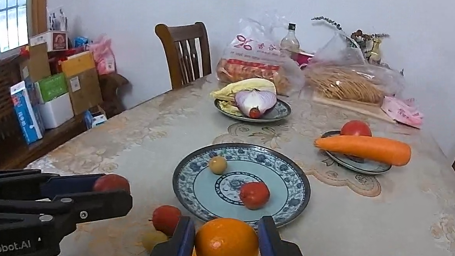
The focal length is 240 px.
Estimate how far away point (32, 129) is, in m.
1.110
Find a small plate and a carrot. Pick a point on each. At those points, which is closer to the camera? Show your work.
Small plate: at (211, 196), depth ≈ 29.2 cm
Carrot: at (385, 150), depth ≈ 33.6 cm
Depths: 29.2 < 33.6
Closer: small plate
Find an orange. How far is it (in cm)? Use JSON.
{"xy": [226, 243], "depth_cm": 10.9}
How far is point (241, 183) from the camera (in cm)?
31.6
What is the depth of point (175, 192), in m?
0.272
